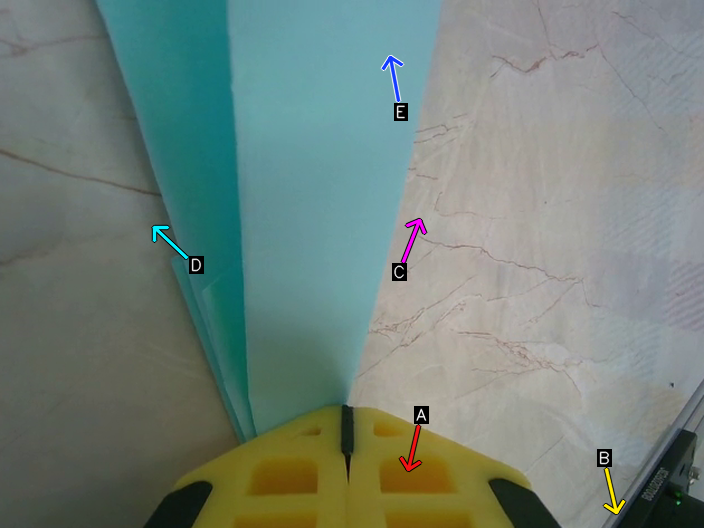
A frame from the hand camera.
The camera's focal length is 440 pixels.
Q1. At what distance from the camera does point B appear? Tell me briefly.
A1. Somewhere near 10.7 inches.

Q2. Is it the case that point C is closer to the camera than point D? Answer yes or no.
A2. No

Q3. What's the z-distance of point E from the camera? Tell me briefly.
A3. Estimated at 3.5 inches.

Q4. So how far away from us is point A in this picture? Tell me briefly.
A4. It's about 2.8 inches away.

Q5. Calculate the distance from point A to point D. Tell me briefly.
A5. About 2.2 inches.

